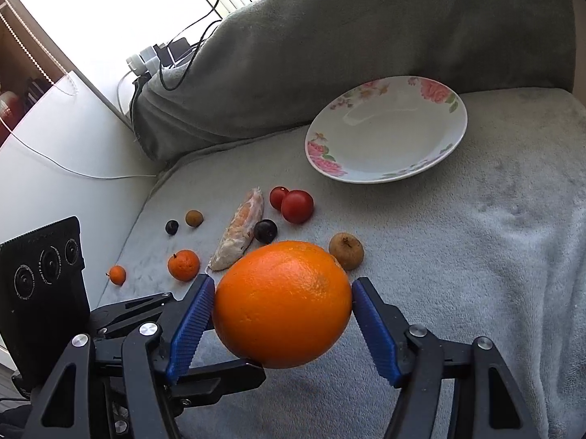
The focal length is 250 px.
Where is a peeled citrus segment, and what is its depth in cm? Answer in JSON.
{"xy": [236, 238], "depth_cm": 26.1}
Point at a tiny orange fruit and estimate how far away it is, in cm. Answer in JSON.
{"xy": [116, 273], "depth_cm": 38.5}
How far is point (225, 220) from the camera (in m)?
0.33
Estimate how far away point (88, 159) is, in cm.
43.6
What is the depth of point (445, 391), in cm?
9.8
